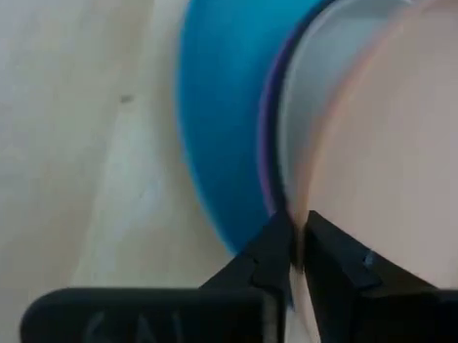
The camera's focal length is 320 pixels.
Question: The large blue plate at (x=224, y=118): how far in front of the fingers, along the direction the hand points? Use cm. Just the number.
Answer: 6

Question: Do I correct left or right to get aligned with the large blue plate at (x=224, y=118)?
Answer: left

